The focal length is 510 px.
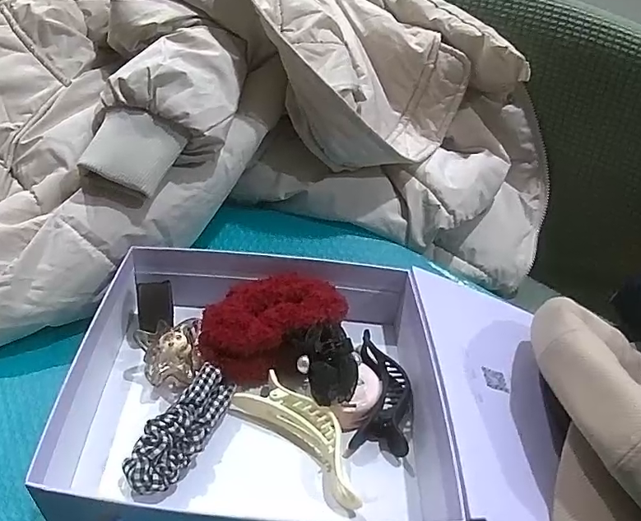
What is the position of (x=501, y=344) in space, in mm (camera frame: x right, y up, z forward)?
(136, -58, 358)

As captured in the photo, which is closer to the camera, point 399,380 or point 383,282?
point 399,380

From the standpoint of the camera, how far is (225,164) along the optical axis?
0.42 meters

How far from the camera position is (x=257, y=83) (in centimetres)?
45.1

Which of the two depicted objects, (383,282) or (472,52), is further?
(472,52)

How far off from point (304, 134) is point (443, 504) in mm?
325

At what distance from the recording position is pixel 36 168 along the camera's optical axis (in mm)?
381

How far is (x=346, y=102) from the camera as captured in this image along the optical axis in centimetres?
40.7

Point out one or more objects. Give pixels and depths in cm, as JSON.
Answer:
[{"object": "beige cap", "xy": [631, 450], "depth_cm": 20.5}, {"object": "red scrunchie", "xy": [273, 318], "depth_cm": 35.3}, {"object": "beige puffer jacket", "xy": [96, 121], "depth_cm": 41.0}, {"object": "checked scrunchie", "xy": [178, 430], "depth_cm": 26.9}]

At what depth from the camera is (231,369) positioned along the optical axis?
13.10 inches

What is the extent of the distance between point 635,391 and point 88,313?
38.7cm

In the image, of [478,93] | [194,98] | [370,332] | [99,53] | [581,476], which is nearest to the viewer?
[581,476]

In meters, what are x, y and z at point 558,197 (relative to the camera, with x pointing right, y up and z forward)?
(0.270, 0.085, 0.536)

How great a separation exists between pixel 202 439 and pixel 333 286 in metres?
0.17

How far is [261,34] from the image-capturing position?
44.0 cm

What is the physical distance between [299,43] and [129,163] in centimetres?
19.0

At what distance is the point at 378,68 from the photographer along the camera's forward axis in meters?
0.52

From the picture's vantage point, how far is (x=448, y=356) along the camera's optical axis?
31.9 cm
